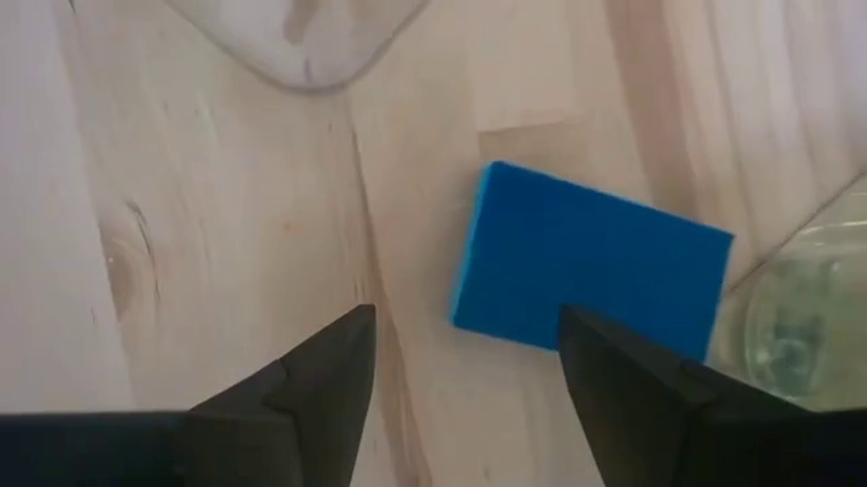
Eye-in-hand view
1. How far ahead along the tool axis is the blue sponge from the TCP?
~5.9 centimeters
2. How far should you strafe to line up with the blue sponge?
right: 4.3 centimeters
